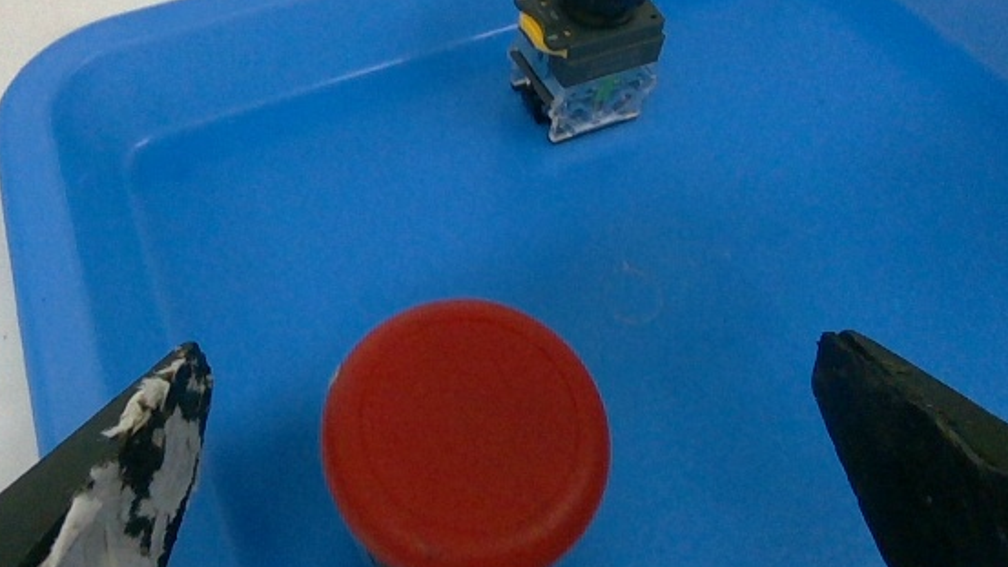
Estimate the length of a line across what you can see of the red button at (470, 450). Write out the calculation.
Physical span: about 3.7 cm
Edges: (348, 527), (589, 376)
Apparent span = sqrt((589 - 348)^2 + (527 - 376)^2) = 284 px
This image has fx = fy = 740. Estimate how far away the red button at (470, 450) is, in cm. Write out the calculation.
Distance = focal length * physical span / apparent span = 740 * 3.7 / 284 = 9.6 cm
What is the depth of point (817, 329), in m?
0.192
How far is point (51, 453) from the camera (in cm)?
7.5
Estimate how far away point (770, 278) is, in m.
0.201
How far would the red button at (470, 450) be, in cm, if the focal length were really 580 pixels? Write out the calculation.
Distance = focal length * physical span / apparent span = 580 * 3.7 / 284 = 7.6 cm
